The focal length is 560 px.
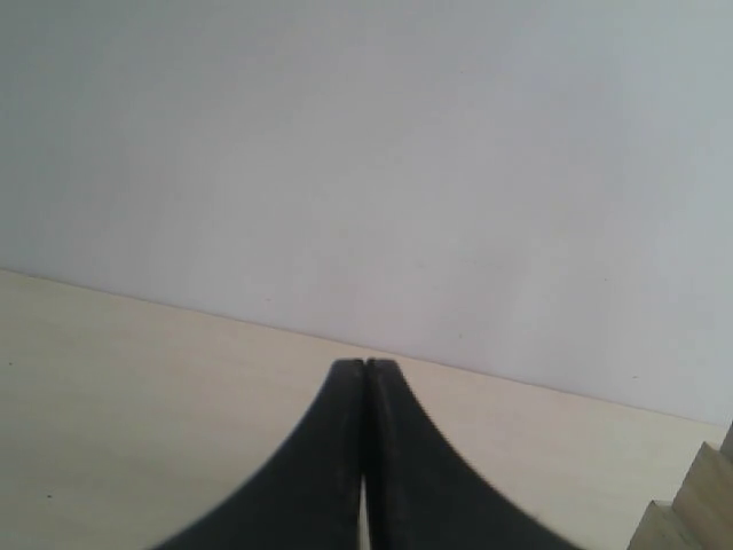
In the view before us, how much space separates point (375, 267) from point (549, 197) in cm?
22.7

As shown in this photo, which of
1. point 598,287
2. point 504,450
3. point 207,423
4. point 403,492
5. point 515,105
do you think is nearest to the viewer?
point 403,492

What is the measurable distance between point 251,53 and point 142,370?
353mm

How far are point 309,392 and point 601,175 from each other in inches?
16.63

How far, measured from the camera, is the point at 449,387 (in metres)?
0.686

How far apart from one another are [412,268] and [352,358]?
0.440 feet

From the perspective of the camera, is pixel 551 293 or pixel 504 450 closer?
pixel 504 450

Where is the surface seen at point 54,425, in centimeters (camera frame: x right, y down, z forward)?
(-24.9, 14.2, 45.8)

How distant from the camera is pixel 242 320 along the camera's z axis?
72.0 cm

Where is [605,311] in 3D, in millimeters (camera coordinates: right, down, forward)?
(310, 80, 731)

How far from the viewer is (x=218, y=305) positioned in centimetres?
71.2

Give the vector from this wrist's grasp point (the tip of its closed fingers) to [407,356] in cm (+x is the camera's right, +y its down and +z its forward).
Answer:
(5.4, 11.0, 62.0)

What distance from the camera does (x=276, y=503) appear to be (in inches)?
2.62

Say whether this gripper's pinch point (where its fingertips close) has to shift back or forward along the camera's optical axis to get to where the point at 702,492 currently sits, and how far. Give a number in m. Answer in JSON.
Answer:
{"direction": "forward", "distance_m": 0.284}

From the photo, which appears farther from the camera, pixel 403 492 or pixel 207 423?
pixel 207 423

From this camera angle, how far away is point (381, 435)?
86mm

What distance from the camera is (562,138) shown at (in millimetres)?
659

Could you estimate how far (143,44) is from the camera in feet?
2.017

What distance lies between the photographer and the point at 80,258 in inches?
27.07

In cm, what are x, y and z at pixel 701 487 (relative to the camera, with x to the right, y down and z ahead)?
(24.0, 17.0, 40.5)

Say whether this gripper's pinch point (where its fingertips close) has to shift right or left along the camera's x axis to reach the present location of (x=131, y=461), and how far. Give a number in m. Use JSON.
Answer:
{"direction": "left", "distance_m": 0.183}

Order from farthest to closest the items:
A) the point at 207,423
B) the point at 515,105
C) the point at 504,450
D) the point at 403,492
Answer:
1. the point at 515,105
2. the point at 504,450
3. the point at 207,423
4. the point at 403,492

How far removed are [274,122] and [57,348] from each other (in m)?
0.325

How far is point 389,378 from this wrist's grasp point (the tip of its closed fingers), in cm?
1.6

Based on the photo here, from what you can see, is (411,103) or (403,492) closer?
(403,492)

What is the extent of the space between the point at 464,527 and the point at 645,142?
0.696 m

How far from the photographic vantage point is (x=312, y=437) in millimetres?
84
